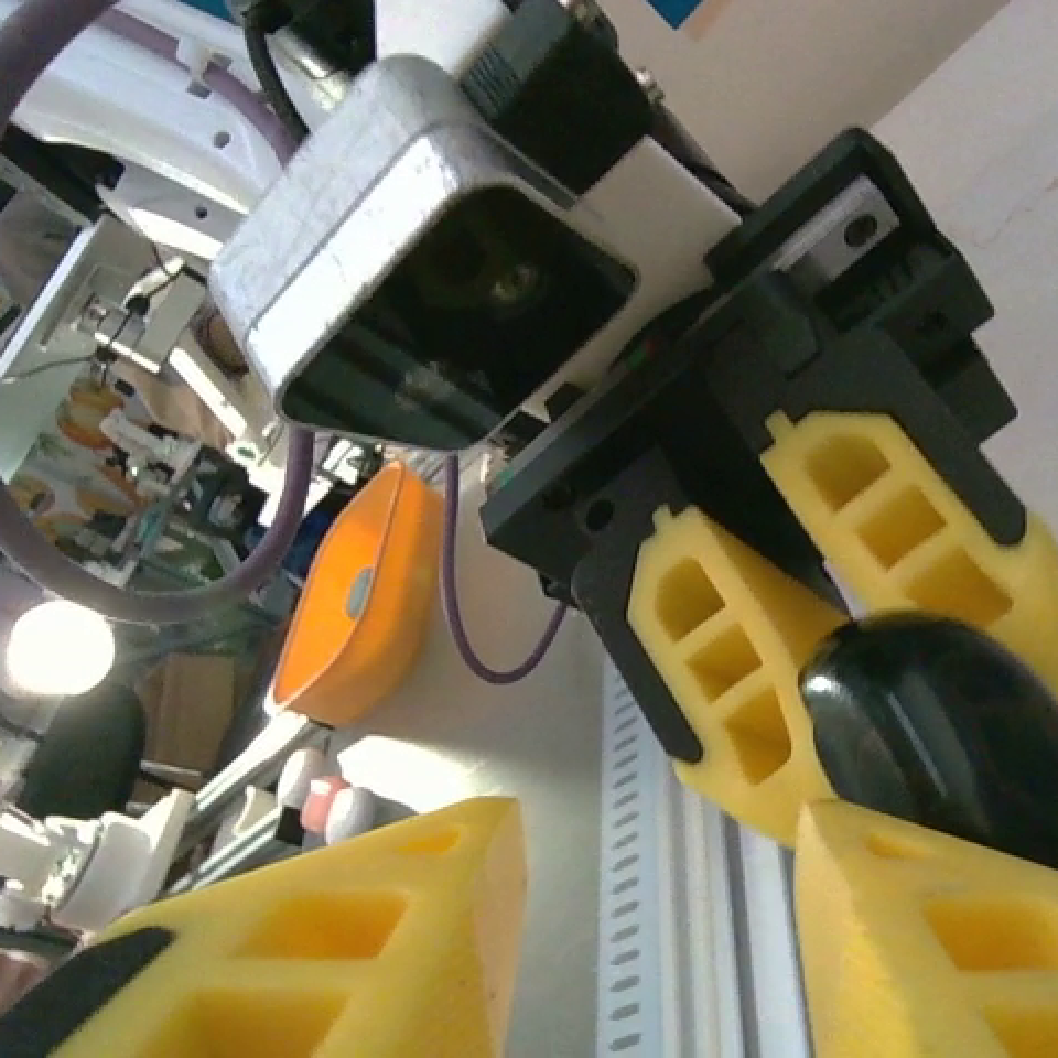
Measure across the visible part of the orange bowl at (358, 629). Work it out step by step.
Real size ~ 22.9 cm
Edge pixels: (326, 721), (413, 474)
Size in the image = sqrt((413 - 326)**2 + (721 - 474)**2) = 262 px
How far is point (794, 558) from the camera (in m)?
0.177
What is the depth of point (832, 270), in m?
0.148
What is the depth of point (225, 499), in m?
3.285
